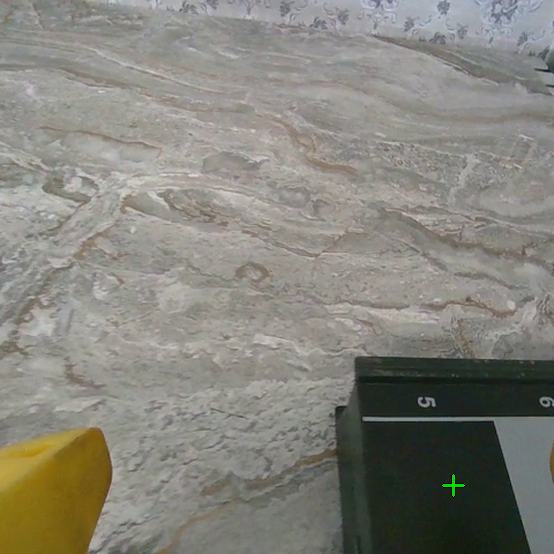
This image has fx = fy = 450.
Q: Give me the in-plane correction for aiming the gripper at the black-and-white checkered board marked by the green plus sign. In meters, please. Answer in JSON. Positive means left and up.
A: {"left_m": -0.033, "up_m": -0.032}
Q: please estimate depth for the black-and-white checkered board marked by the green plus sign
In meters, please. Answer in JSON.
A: {"estimate_m": 0.122}
